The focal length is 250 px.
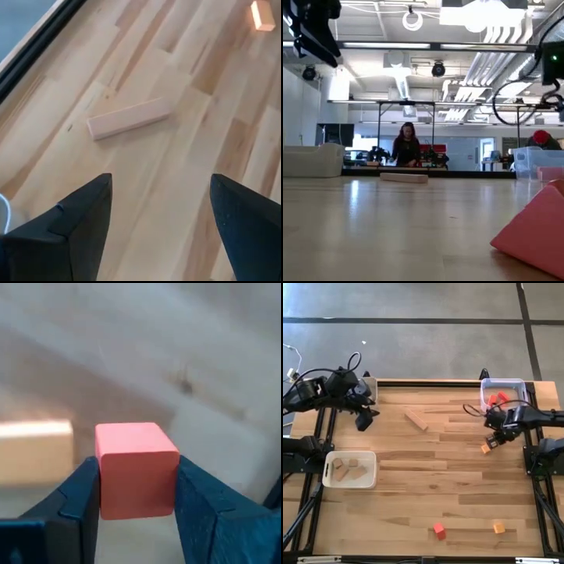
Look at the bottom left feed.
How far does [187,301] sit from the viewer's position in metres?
0.14

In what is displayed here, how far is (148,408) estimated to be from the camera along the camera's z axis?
0.502 feet

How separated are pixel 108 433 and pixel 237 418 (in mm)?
93

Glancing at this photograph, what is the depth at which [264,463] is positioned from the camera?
179 millimetres

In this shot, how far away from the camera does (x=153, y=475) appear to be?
0.315 feet

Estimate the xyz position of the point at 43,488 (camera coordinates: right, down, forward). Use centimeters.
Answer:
(-6.0, 4.0, 14.9)

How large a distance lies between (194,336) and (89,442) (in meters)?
0.09

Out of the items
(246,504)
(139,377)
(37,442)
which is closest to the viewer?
(246,504)

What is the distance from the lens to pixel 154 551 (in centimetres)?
17.7

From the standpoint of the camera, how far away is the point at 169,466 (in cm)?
9.6

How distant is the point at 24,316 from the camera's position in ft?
0.41

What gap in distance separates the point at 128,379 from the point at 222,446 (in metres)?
0.07

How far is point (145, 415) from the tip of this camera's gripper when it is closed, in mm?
50

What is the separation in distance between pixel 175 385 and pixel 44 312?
0.08 meters

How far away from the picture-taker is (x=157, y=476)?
0.316ft

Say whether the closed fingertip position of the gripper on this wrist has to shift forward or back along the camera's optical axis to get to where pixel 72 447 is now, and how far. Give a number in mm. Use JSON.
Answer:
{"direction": "forward", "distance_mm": 23}

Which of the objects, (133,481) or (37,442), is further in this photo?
(37,442)

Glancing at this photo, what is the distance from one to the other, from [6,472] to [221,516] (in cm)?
11.0

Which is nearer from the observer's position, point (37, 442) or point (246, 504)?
point (246, 504)

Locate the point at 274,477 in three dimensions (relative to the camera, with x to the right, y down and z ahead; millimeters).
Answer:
(90, 36, 183)

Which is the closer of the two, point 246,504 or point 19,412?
point 246,504

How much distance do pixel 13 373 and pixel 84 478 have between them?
84 mm

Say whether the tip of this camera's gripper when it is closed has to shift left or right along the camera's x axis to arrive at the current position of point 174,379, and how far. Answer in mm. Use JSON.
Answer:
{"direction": "right", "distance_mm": 22}

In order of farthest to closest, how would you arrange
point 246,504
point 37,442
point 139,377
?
point 139,377
point 37,442
point 246,504

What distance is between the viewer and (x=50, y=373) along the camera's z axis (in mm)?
136

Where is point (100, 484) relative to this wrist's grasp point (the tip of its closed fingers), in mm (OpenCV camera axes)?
(-12, 4, -16)

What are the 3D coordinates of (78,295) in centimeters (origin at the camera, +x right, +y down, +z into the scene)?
(-3.3, -6.8, 13.1)
